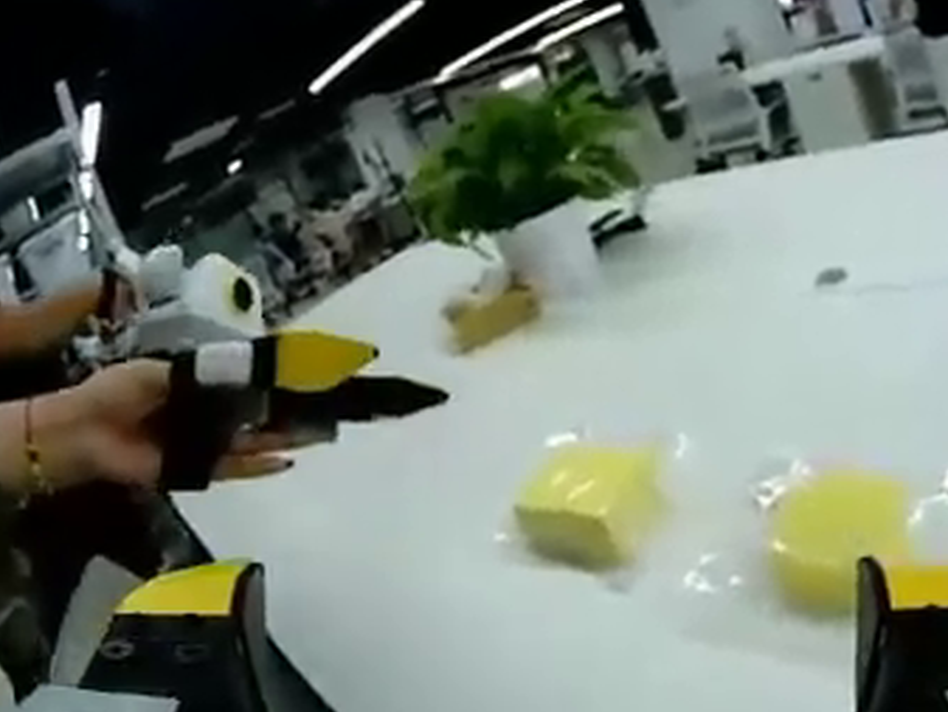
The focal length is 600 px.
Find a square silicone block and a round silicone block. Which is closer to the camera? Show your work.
Square silicone block: at (589, 499), depth ≈ 37.3 cm
Round silicone block: at (839, 533), depth ≈ 26.1 cm
Compare the depths: 26.1 < 37.3
Closer: round silicone block
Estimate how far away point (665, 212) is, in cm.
111.6
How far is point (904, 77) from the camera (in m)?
2.511
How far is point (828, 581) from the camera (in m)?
0.254
